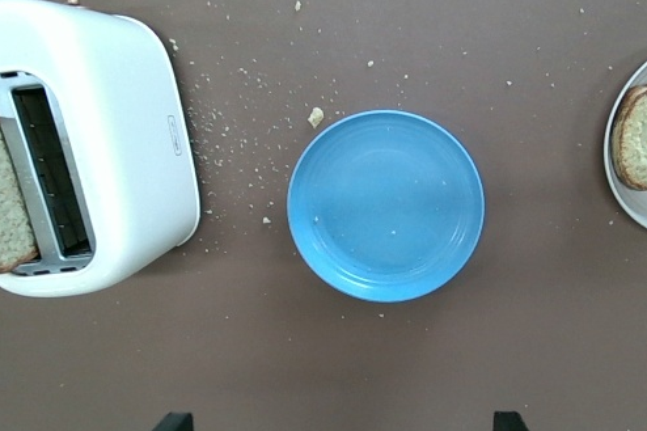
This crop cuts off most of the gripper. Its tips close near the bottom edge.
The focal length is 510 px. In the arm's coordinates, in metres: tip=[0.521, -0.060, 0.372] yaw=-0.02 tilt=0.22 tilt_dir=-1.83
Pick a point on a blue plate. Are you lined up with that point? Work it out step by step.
Blue plate: pixel (387, 193)
Going straight down, the gripper lands at: (385, 183)
Error right in the picture ~ 0.000 m
Error up in the picture ~ -0.011 m
Picture right, in the arm's axes = (cos(yaw), sin(yaw)) = (cos(-0.02), sin(-0.02)) = (1.000, -0.020)
Picture up, in the arm's axes = (-sin(yaw), cos(yaw)) = (0.020, 1.000)
Move = error right * picture right + error up * picture up = 0.000 * (1.000, -0.020) + (-0.011) * (0.020, 1.000) = (0.000, -0.011) m
Target = tip + move = (0.521, -0.060) + (0.000, -0.011) = (0.521, -0.071) m
Length of the move = sqrt(0.000**2 + (-0.011)**2) = 0.011 m
Lined up (within 0.02 m)? 0.011 < 0.02, so yes
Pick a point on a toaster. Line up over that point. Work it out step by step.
Toaster: pixel (75, 80)
Going straight down, the gripper lands at: (385, 183)
Error right in the picture ~ -0.213 m
Error up in the picture ~ 0.108 m
Picture right, in the arm's axes = (cos(yaw), sin(yaw)) = (cos(-0.02), sin(-0.02)) = (1.000, -0.020)
Picture up, in the arm's axes = (-sin(yaw), cos(yaw)) = (0.020, 1.000)
Move = error right * picture right + error up * picture up = -0.213 * (1.000, -0.020) + 0.108 * (0.020, 1.000) = (-0.211, 0.112) m
Target = tip + move = (0.521, -0.060) + (-0.211, 0.112) = (0.310, 0.052) m
Length of the move = sqrt((-0.211)**2 + 0.112**2) = 0.239 m
Lined up before the move (within 0.02 m)? 0.239 >= 0.02, so no
